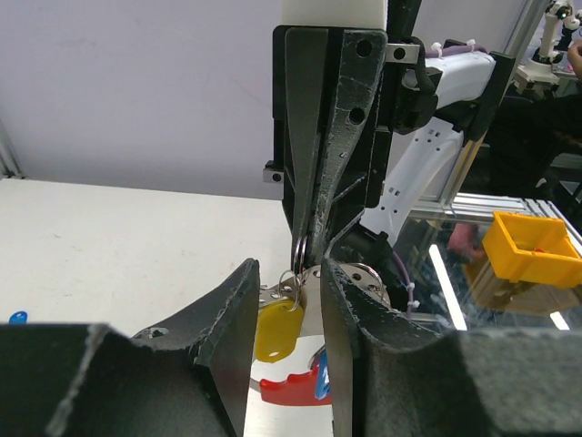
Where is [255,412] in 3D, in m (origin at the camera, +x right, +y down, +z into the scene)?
(-0.046, 0.244, 0.453)

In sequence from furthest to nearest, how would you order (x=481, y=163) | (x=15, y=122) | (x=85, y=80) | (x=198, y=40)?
(x=481, y=163)
(x=15, y=122)
(x=85, y=80)
(x=198, y=40)

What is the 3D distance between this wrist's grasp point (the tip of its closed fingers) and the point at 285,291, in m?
0.017

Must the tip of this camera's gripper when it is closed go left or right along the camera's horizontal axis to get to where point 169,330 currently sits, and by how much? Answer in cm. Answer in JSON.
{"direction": "left", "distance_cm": 2.6}

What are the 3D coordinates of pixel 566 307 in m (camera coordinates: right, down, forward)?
(0.492, 0.152, 0.631)

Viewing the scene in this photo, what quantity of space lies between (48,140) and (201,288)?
1.680ft

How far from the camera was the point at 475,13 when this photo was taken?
59.3 centimetres

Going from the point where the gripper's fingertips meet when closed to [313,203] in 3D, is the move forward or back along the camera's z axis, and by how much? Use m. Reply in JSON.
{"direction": "forward", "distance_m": 0.019}

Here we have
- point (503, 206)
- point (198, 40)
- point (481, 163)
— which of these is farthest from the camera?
point (481, 163)

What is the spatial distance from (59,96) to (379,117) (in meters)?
0.740

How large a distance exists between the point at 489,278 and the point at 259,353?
64.5 cm

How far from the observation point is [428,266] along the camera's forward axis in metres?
0.681

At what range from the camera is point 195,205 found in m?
0.754

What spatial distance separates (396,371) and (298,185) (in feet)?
0.429

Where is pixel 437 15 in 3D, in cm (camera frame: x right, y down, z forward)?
(25.0, -35.1, 60.1)

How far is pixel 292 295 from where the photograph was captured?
6.24 inches

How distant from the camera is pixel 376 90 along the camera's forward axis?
17.6cm

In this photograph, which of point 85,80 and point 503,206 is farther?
point 503,206

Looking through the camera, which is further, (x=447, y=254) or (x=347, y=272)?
(x=447, y=254)

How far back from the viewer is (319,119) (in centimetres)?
17.9

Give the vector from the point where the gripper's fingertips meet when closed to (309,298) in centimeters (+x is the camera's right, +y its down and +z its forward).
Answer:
(0.8, 1.6, 0.9)

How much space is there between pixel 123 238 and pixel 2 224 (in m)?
0.232

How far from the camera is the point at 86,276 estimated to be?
0.592 metres

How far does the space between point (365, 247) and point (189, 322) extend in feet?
1.439

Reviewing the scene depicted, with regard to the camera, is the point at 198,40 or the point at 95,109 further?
the point at 95,109

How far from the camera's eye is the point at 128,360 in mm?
38

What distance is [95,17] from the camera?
607 millimetres
